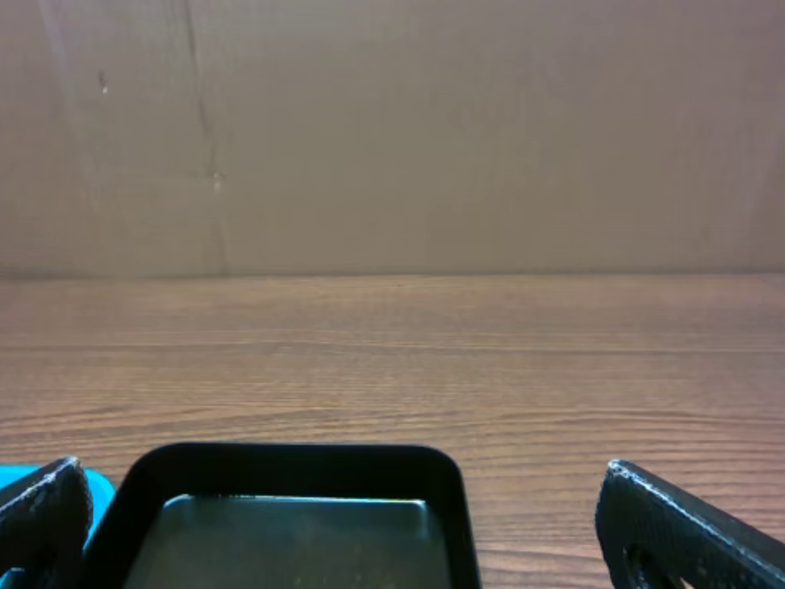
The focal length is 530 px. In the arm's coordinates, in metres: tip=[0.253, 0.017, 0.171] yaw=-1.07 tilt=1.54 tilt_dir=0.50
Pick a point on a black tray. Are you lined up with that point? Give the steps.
Black tray: at (234, 516)
Spot straight below the gripper: below the picture
Error right in the picture ≈ -0.071 m
Error up in the picture ≈ 0.153 m
Picture right, in the arm's axes = (cos(yaw), sin(yaw)) = (cos(-1.07), sin(-1.07)) = (0.480, -0.877)
Picture up, in the arm's axes = (-sin(yaw), cos(yaw)) = (0.877, 0.480)
Move = error right × picture right + error up × picture up = -0.071 × (0.480, -0.877) + 0.153 × (0.877, 0.480) = (0.100, 0.136) m
New position = tip + move = (0.253, 0.017) + (0.100, 0.136) = (0.353, 0.153) m
Length of the move = √(0.100² + 0.136²) = 0.169 m
Lined up (within 0.02 m)? 0.169 ≥ 0.02, so no
